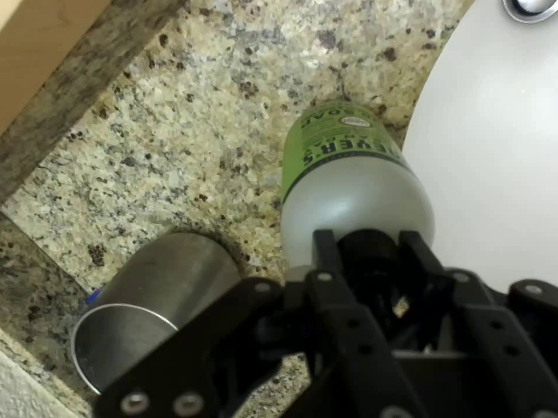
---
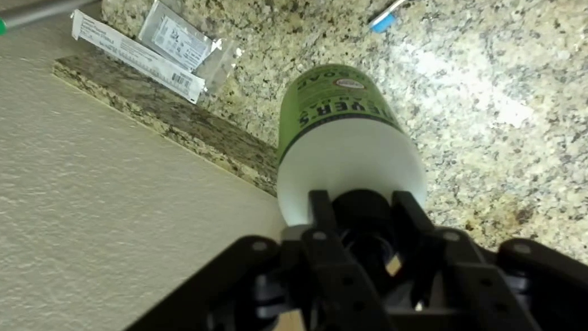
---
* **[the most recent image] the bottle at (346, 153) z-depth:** 17.6 cm.
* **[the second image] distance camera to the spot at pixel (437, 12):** 42.5 cm.
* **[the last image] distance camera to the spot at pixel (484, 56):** 43.2 cm.
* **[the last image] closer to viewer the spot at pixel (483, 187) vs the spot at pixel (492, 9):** The spot at pixel (492, 9).
